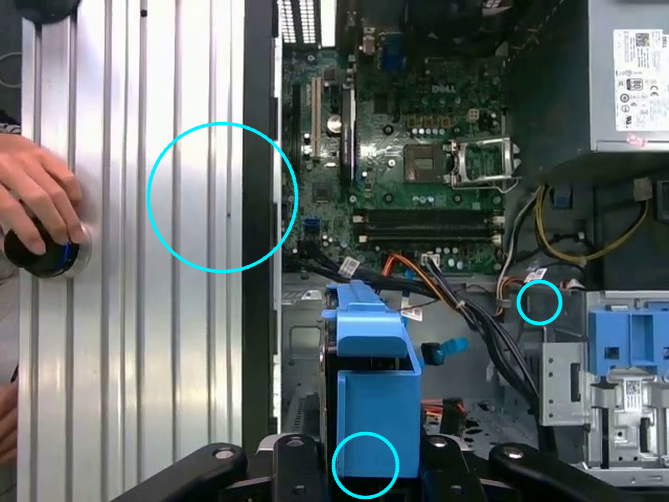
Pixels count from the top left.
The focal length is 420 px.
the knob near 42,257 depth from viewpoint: 416 mm
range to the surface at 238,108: 471 mm
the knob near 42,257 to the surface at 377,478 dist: 439 mm
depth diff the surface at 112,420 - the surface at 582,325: 152 mm
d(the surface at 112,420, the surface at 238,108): 380 mm
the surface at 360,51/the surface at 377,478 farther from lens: The surface at 360,51
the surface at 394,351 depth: 107 mm
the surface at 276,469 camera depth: 100 mm
